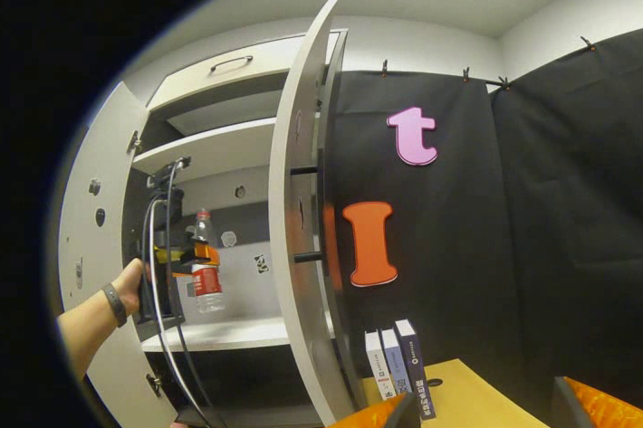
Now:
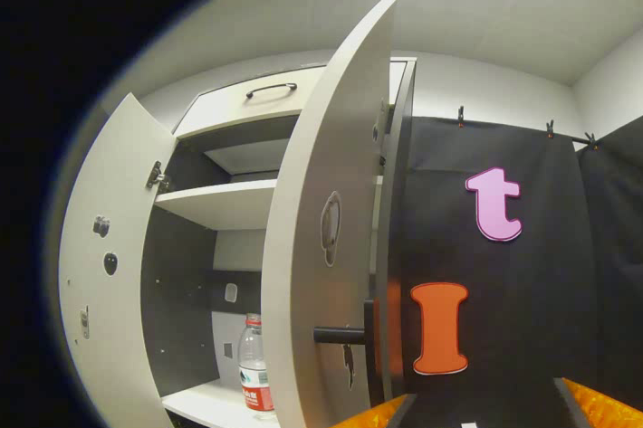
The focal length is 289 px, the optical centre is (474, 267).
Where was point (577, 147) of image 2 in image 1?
[490, 88]
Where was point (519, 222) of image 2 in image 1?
[434, 149]
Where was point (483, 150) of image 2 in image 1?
[403, 94]
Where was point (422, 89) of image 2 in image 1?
[352, 47]
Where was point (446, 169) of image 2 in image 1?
[369, 111]
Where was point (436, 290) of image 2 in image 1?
[364, 208]
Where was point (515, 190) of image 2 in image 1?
[431, 124]
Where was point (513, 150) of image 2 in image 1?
[431, 92]
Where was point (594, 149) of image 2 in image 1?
[506, 90]
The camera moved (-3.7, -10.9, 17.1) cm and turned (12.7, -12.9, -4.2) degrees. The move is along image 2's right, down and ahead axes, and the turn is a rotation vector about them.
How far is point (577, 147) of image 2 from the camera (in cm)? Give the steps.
Match in image 1: (490, 88)
Lens distortion: too large to triangulate
Depth ~ 125.9 cm
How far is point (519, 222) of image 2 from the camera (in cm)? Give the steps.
Match in image 1: (434, 149)
Lens distortion: too large to triangulate
Depth ~ 107.1 cm
